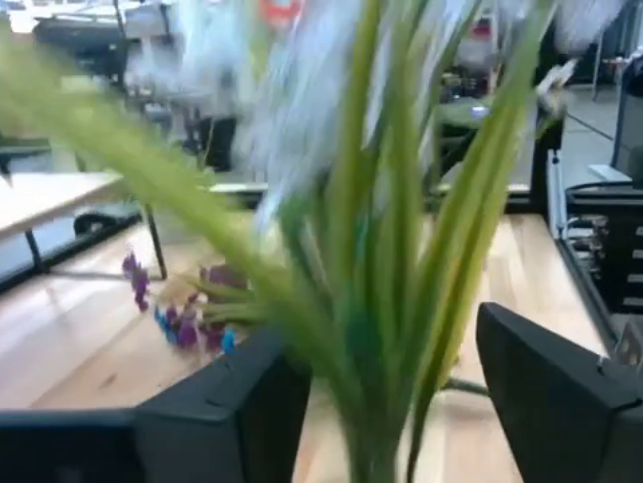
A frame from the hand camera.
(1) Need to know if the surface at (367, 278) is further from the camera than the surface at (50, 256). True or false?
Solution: false
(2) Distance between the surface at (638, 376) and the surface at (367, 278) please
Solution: About 5 centimeters, straight-line.
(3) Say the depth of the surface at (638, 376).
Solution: About 6 centimeters.
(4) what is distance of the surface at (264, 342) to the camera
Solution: It's 8 centimeters away.
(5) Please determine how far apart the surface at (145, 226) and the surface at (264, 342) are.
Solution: I get 87 centimeters.
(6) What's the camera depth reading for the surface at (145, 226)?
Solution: It's roughly 88 centimeters from the lens.
